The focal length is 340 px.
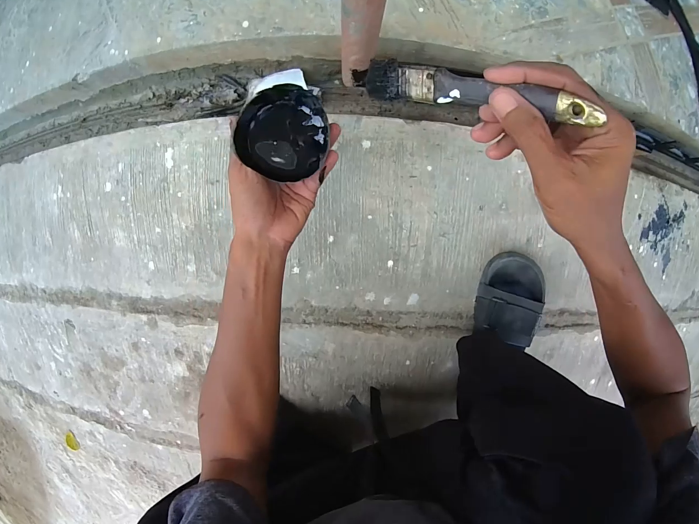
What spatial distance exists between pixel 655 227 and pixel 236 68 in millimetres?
843

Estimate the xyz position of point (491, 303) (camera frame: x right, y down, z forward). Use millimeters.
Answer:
(210, 61, 472)

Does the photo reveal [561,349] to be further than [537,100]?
Yes

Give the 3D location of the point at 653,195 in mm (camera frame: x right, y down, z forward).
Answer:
(594, -142, 460)

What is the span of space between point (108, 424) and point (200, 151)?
2.258 feet

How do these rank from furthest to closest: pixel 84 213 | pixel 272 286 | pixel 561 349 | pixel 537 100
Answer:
pixel 561 349 > pixel 84 213 > pixel 272 286 > pixel 537 100

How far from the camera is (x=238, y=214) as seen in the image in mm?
294

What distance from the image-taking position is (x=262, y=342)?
30.8 centimetres

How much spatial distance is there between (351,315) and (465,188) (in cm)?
26.1

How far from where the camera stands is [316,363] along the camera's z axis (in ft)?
1.805

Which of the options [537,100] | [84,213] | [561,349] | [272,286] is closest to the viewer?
[537,100]

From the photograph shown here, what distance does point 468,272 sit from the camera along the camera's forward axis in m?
0.506

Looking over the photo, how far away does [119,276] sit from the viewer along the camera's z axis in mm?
505

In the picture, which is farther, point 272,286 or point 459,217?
point 459,217

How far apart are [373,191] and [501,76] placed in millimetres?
320

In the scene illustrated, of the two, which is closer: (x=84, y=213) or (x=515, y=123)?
(x=515, y=123)

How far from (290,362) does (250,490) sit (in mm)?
300

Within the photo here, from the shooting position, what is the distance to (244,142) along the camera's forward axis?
11.33 inches

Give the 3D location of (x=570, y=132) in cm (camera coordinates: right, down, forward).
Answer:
(13.6, -8.3, 16.9)

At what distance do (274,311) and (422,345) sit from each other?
1.009 feet

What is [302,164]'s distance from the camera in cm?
29.9

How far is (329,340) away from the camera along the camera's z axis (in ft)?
1.771

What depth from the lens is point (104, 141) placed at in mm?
436
